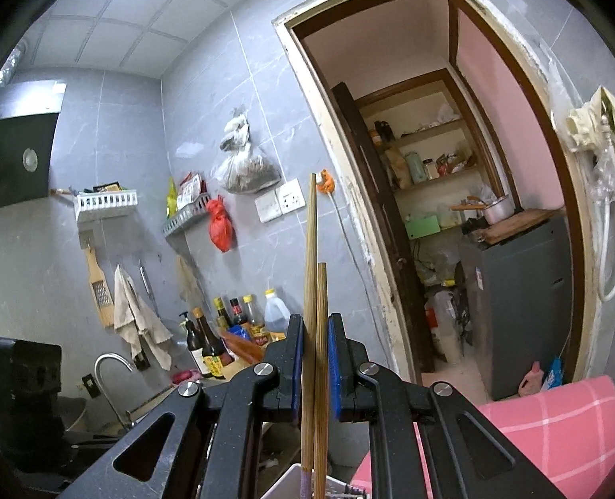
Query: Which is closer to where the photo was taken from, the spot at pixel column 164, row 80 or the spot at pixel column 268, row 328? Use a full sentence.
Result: Between the spot at pixel column 164, row 80 and the spot at pixel column 268, row 328, the lens is nearest to the spot at pixel column 268, row 328.
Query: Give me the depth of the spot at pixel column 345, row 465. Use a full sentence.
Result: The distance between the lens and the spot at pixel column 345, row 465 is 0.848 m.
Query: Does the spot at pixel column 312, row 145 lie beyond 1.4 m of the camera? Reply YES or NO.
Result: NO
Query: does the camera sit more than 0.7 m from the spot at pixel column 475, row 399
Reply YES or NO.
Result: YES
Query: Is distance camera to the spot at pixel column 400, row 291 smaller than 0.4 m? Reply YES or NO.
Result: NO
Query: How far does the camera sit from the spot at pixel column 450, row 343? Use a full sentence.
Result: The z-distance from the camera to the spot at pixel column 450, row 343 is 1.352 m.
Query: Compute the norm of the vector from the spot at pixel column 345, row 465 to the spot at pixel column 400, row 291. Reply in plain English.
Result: Straight-line distance, the spot at pixel column 345, row 465 to the spot at pixel column 400, row 291: 0.952 m.
